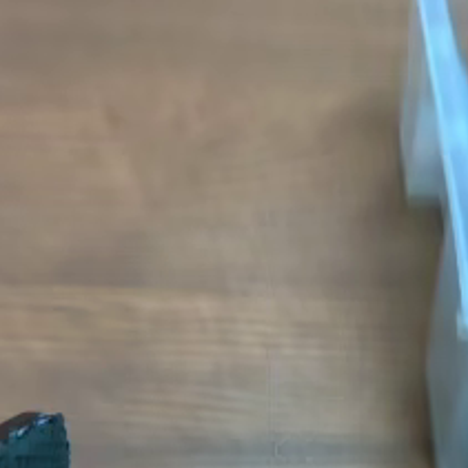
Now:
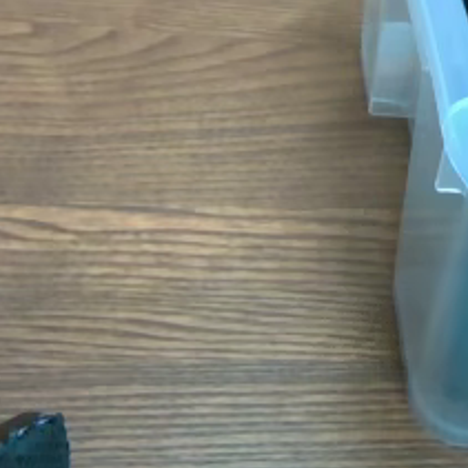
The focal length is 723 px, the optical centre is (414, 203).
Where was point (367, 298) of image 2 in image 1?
[400, 376]
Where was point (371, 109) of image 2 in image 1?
[408, 200]
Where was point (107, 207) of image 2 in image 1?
[175, 289]
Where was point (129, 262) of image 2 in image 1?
[194, 342]
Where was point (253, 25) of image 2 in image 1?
[302, 109]
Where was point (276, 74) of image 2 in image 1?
[321, 158]
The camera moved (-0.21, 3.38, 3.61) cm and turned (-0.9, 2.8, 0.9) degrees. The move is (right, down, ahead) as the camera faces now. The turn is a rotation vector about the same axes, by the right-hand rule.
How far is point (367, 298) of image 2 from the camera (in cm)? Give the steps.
Same point in image 1: (400, 376)
Lens distortion: small
Corrected for the turn = (400, 376) rotated by (0.9, -2.8, -0.9) degrees = (367, 365)
Disparity in y = 365 − 298 = 67 px
Pixels from centre = 365 − 203 = 162 px
Depth = (focal length × move down − pixels from centre × move ahead) / disparity = (723 × 3.38 − 162 × 3.61) / 67 = (2443.74 − 584.82) / 67 = 1858.92 / 67 = 27.7 cm
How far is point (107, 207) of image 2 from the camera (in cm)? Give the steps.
Same point in image 1: (175, 289)
Lens distortion: small
Corrected for the turn = (175, 289) rotated by (0.9, -2.8, -0.9) degrees = (137, 283)
Disparity in y = 283 − 207 = 76 px
Pixels from centre = 283 − 203 = 80 px
Depth = (focal length × move down − pixels from centre × move ahead) / disparity = (723 × 3.38 − 80 × 3.61) / 76 = (2443.74 − 288.8) / 76 = 2154.94 / 76 = 28.4 cm
